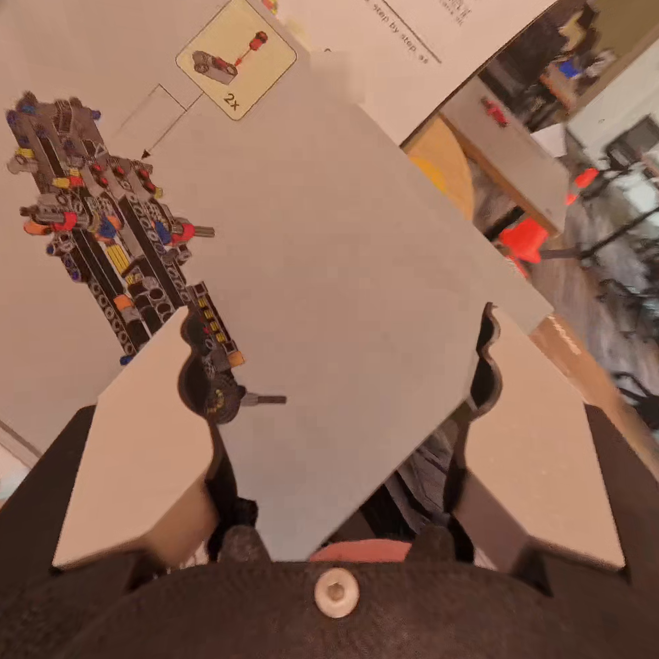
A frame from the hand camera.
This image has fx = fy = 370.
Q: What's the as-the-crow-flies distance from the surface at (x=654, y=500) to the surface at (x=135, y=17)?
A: Just about 209 millimeters.
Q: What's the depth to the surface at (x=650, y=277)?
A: Roughly 4099 millimeters from the viewpoint.
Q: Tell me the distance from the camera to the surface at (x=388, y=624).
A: About 45 millimeters.
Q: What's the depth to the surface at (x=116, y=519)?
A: The surface at (x=116, y=519) sits about 62 millimeters away.
